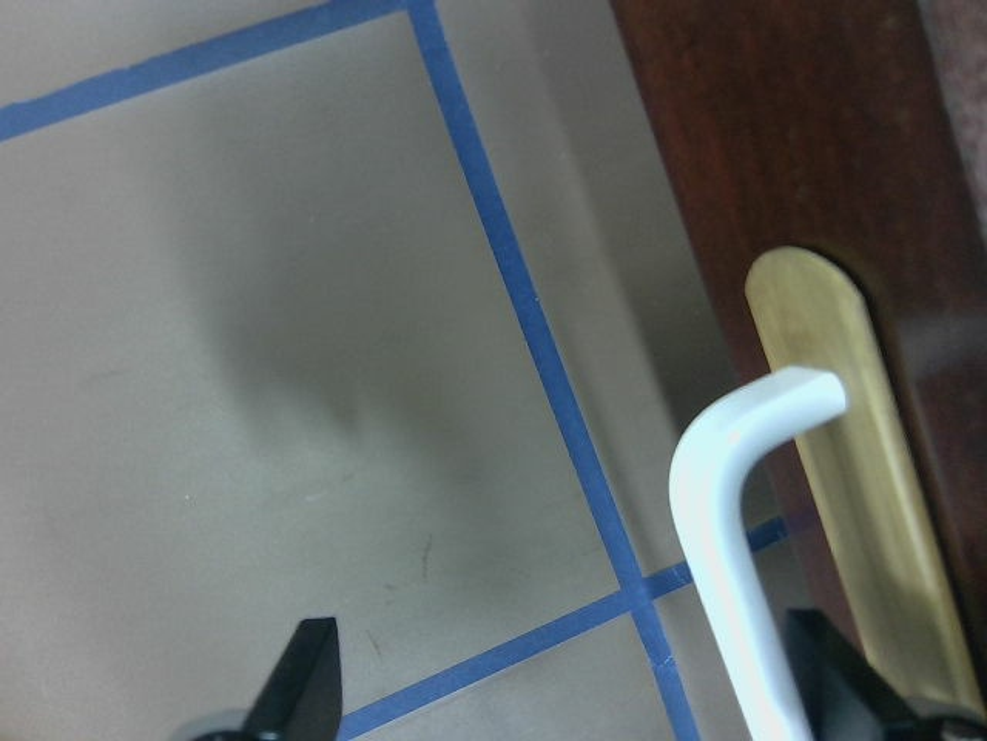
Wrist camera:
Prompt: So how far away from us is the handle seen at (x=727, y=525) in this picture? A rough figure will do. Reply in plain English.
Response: The scene depth at the handle seen at (x=727, y=525) is 12 centimeters.

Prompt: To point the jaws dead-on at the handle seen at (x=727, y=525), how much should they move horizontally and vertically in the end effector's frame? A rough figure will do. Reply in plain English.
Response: To center the handle seen at (x=727, y=525) on the tool axis, the gripper moves 3 centimeters to the right and 4 centimeters up.

